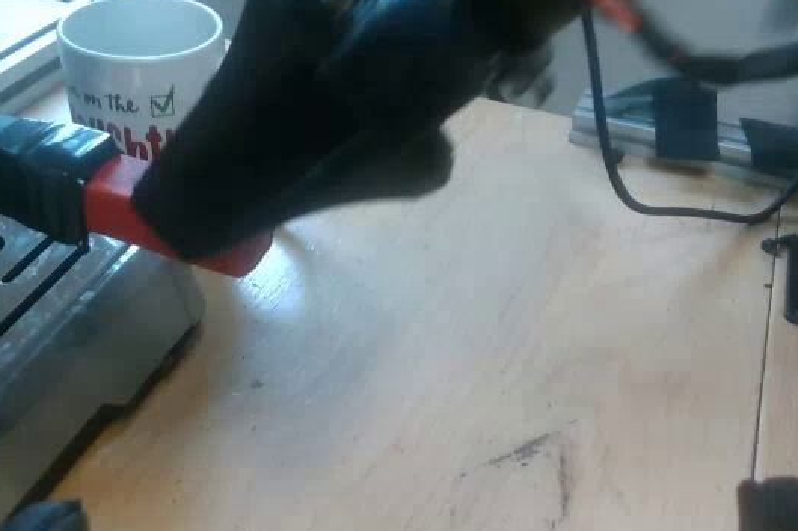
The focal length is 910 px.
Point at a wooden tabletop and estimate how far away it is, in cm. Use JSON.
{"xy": [498, 383], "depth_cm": 42.0}
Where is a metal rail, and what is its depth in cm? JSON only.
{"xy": [634, 130], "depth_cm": 58.0}
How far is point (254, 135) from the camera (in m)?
0.221
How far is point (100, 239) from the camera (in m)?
0.387
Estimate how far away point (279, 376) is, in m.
0.415
